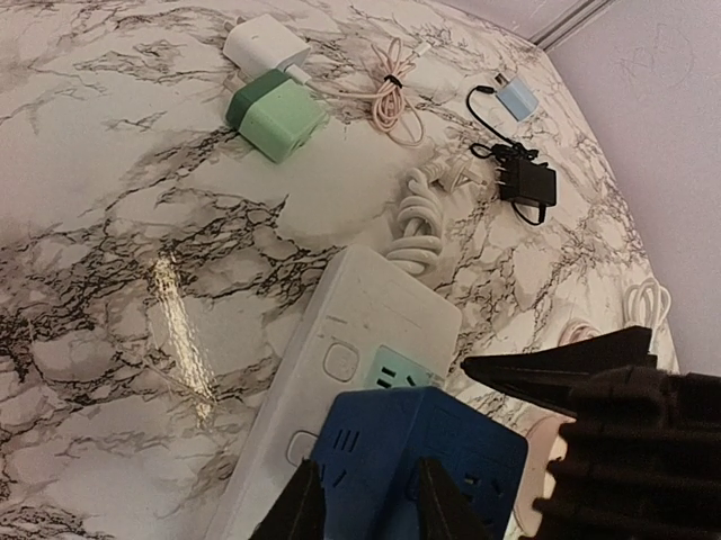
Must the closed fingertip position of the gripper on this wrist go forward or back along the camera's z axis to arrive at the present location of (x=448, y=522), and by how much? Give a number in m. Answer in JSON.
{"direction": "back", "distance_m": 0.030}

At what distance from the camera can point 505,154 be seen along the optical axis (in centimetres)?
31.8

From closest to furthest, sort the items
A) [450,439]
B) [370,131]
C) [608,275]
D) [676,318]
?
[450,439], [370,131], [608,275], [676,318]

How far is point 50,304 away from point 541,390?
0.731ft

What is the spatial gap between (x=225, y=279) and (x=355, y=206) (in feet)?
0.308

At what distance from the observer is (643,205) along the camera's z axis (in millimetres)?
537

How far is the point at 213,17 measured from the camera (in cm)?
22.1

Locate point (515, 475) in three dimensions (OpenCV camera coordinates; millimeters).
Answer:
(54, 73, 120)

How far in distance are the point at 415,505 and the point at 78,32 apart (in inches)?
12.30

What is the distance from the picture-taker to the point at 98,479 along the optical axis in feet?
0.393

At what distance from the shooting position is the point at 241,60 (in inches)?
8.25

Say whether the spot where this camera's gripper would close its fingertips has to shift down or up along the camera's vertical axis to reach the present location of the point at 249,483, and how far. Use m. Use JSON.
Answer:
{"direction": "down", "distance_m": 0.028}

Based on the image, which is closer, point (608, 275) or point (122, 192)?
point (122, 192)

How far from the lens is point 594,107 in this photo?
568mm

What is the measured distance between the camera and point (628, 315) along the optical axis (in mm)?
398

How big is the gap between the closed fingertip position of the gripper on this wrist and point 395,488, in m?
0.010

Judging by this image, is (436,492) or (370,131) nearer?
(436,492)

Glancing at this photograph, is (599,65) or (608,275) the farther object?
(599,65)

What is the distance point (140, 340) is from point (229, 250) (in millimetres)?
63

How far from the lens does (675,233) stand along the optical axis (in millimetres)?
504

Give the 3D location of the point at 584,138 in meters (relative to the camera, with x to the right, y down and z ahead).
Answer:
(0.346, -0.222, 0.513)

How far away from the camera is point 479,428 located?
11.8 cm

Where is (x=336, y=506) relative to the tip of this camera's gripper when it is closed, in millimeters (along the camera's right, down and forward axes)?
(-11, 20, 14)

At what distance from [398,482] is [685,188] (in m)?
0.680

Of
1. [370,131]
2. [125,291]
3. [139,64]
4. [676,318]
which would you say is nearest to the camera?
[125,291]

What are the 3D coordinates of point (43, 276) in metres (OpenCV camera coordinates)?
(-0.149, -0.001, 0.131)

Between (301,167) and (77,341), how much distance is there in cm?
15.7
